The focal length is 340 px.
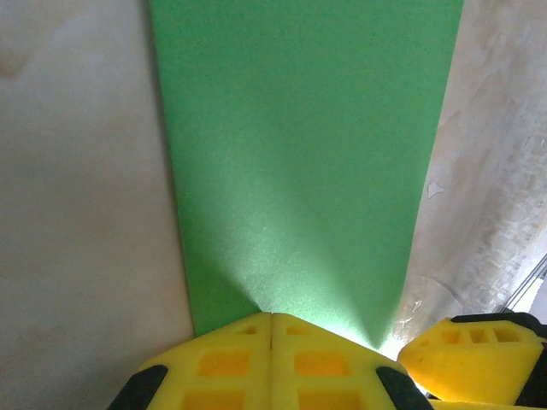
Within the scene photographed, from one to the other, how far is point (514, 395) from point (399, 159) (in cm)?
13.7

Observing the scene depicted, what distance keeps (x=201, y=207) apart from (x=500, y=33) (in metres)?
0.13

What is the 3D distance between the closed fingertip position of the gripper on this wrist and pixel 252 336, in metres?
0.02

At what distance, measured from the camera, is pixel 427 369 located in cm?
16.8

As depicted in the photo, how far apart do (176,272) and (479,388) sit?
0.562 feet

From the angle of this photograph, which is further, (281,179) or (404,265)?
(404,265)

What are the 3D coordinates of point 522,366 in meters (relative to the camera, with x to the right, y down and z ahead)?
(0.117, 0.072, 0.152)

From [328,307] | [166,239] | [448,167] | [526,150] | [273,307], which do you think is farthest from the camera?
[526,150]

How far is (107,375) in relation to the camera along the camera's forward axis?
0.216ft

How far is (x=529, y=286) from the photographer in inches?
19.10

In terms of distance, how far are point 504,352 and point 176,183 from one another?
0.17 m

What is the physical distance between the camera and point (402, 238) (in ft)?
0.44

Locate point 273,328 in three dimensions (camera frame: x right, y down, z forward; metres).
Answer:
(0.001, 0.029, 0.081)

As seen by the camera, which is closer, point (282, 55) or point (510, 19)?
point (282, 55)

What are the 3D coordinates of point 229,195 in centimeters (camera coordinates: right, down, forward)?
(-0.8, -0.3, 7.0)

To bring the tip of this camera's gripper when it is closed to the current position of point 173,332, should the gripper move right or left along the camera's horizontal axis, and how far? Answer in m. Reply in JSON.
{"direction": "left", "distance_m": 0.021}

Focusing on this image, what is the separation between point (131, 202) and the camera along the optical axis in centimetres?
5.6

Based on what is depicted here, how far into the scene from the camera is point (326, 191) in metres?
0.09

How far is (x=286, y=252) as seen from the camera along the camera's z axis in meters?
0.09

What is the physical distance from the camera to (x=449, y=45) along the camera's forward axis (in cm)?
10.4

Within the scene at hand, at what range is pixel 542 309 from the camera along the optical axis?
0.57 metres

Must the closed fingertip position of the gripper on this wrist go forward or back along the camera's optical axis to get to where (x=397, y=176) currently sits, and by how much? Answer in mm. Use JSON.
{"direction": "forward", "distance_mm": 19}

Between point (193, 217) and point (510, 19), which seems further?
point (510, 19)

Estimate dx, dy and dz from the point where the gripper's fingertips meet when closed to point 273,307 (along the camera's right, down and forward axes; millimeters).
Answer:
(1, -6, 0)

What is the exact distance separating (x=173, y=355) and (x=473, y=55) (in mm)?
132

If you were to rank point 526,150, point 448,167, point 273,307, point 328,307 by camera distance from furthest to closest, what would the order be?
point 526,150, point 448,167, point 328,307, point 273,307
